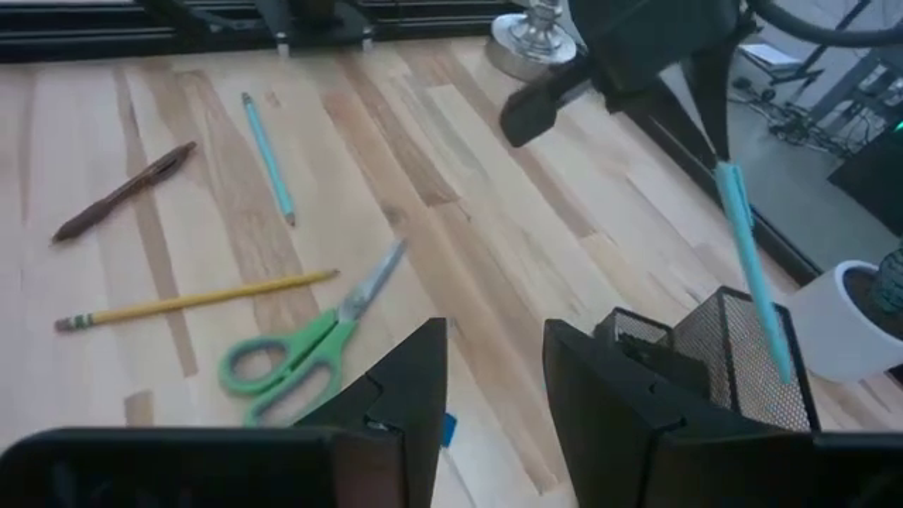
Input: Would a small move of the gripper to the camera's left take it farther from the thin teal pen located at (284,198)? Format: JSON
Output: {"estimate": "no"}
Input: To make more packing room between the gripper and the green-handled scissors located at (312,346), which direction should the green-handled scissors located at (312,346) be pushed, as seen from the camera, left or right? Format: JSON
Output: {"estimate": "left"}
Input: Does the right side of the frame lie nearer to the green-handled scissors located at (312,346) than the left side does? Format: JSON
Output: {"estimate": "no"}
